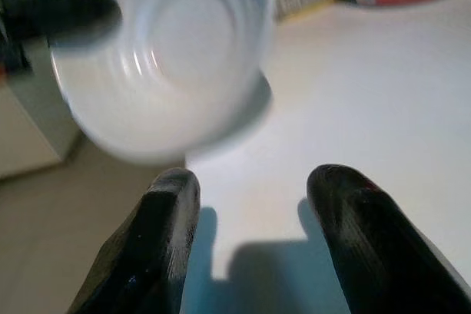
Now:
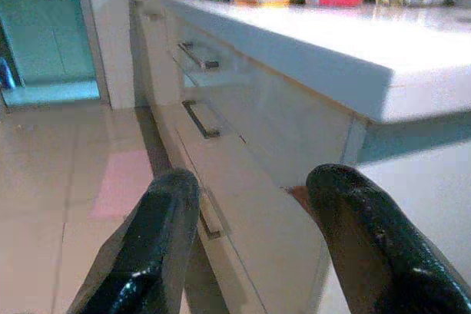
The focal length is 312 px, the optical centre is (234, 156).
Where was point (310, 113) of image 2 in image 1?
out of view
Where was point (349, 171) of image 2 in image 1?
on the gripper
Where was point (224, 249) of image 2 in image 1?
out of view
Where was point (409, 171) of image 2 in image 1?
out of view
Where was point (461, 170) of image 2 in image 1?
out of view
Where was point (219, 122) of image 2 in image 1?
hidden
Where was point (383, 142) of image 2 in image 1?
out of view
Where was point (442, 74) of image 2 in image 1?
out of view
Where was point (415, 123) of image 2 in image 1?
out of view
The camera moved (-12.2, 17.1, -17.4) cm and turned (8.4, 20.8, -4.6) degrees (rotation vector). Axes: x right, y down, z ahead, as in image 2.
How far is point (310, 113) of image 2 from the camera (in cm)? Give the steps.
In image 1: out of view, so can't triangulate
Depth ≈ 27.2 cm
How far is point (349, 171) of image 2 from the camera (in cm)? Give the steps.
In image 1: it moves with the camera, so can't triangulate
Depth ≈ 8.9 cm
